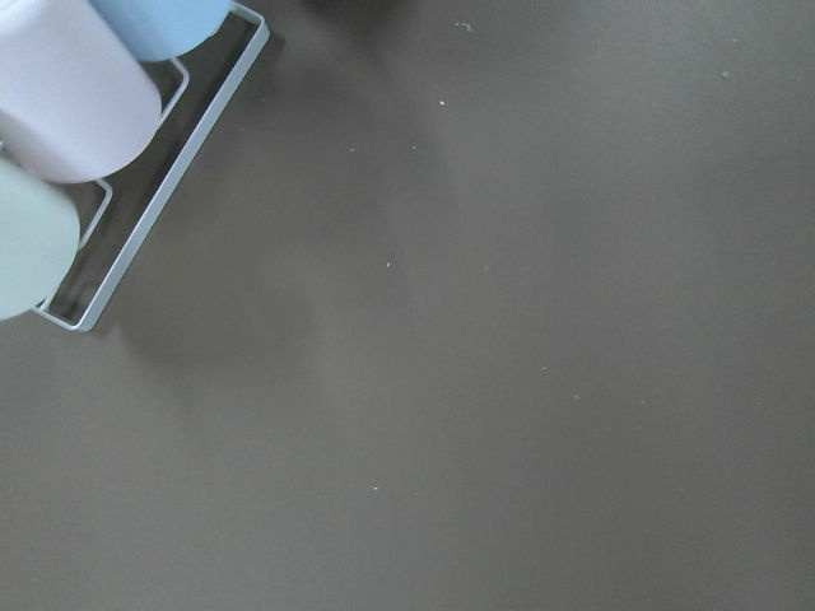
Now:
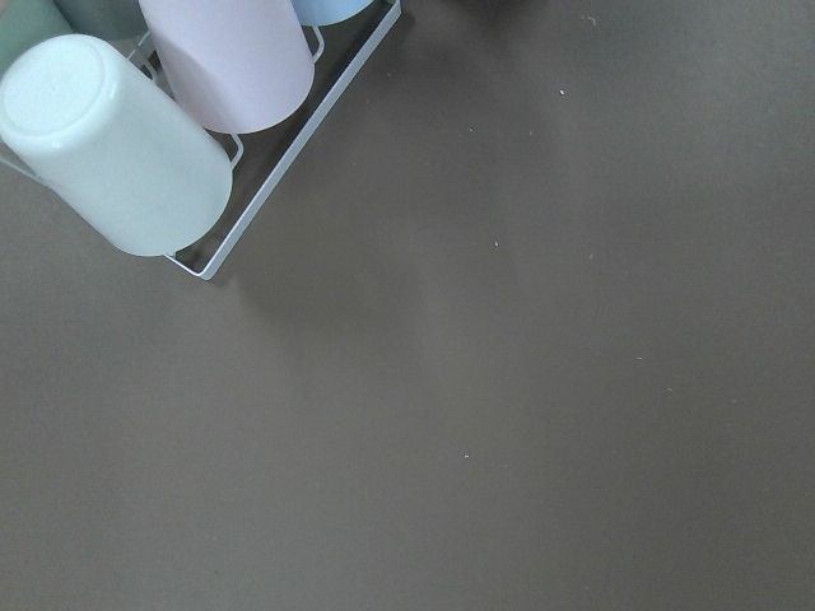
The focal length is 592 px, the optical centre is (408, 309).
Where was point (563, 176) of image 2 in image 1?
[450, 188]
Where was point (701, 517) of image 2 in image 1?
[619, 528]
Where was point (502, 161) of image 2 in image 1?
[386, 178]
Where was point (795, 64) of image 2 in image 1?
[675, 53]
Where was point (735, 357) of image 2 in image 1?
[640, 358]
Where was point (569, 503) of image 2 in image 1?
[484, 528]
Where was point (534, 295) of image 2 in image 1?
[430, 315]
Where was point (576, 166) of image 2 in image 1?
[462, 177]
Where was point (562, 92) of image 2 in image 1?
[442, 102]
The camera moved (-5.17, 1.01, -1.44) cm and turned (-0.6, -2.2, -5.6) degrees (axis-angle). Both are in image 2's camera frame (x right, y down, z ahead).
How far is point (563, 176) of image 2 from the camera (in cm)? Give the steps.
In image 1: (450, 188)
Lens distortion: small
Without the rotation = (450, 188) rotated by (0.6, 2.2, 5.6) degrees = (485, 187)
Disparity in x = 485 - 563 = -78 px
Pixels from centre = 485 - 408 = 77 px
Depth = (focal length · move right - pixels from centre · move ahead) / disparity = (592 · (-5.17) - 77 · (-1.44)) / (-78) = (-3060.64 - (-110.88)) / (-78) = -2949.76 / (-78) = 37.8 cm
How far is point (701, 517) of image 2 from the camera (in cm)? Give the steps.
In image 1: (619, 528)
Lens distortion: small
Without the rotation = (619, 528) rotated by (0.6, 2.2, 5.6) degrees = (622, 545)
Disparity in x = 622 - 701 = -79 px
Pixels from centre = 622 - 408 = 214 px
Depth = (focal length · move right - pixels from centre · move ahead) / disparity = (592 · (-5.17) - 214 · (-1.44)) / (-79) = (-3060.64 - (-308.16)) / (-79) = -2752.48 / (-79) = 34.8 cm
